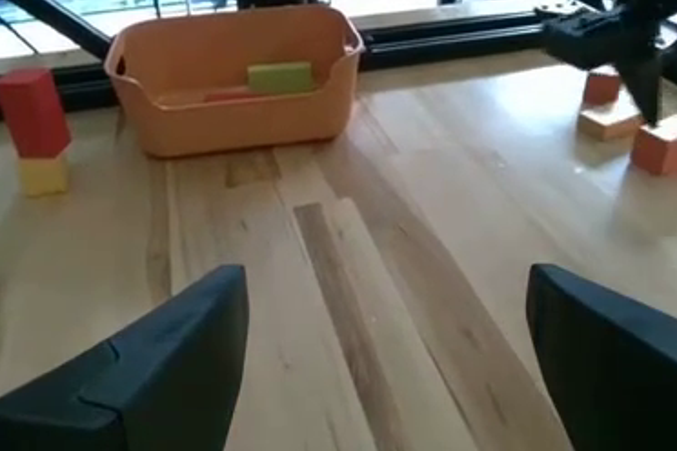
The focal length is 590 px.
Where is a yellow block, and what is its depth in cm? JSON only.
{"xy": [42, 170], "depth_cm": 44.5}
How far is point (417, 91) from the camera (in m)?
0.589
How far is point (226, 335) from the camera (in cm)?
9.1
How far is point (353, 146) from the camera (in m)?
0.502
